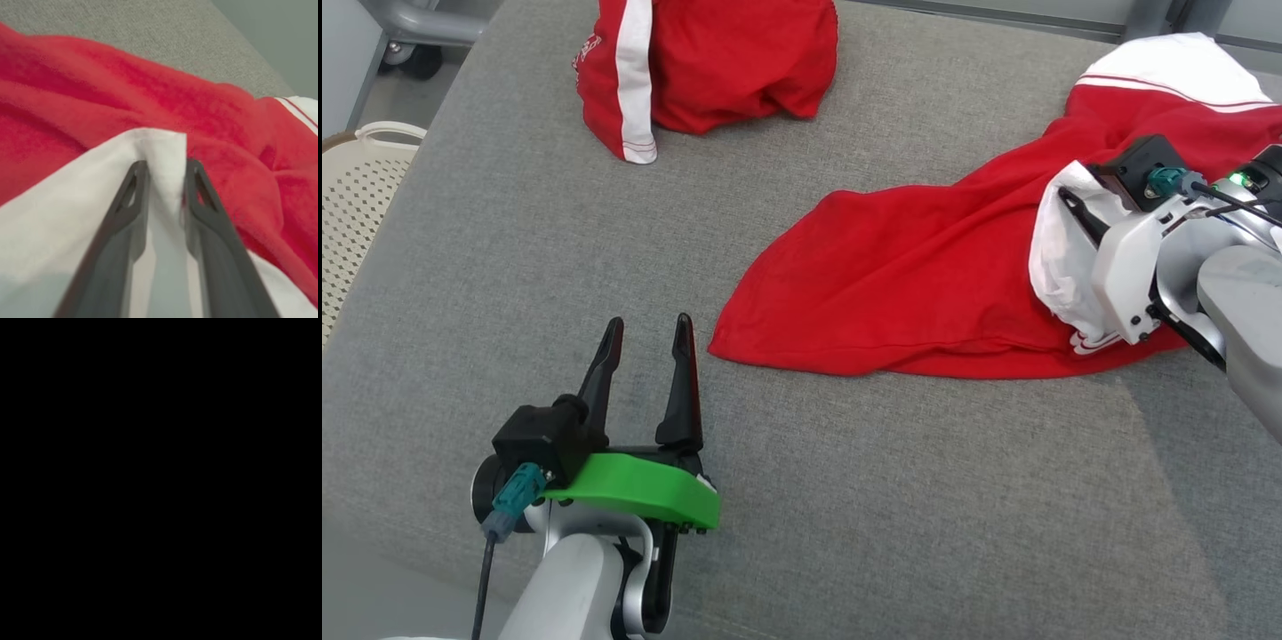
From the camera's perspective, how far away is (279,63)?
1.712ft

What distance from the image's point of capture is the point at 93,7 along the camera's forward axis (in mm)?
176

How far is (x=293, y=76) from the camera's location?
517mm

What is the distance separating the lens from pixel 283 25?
48.4 centimetres

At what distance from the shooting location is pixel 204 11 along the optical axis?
0.211 m

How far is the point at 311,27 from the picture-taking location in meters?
0.458

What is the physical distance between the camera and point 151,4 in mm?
193

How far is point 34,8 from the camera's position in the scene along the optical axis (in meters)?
0.162
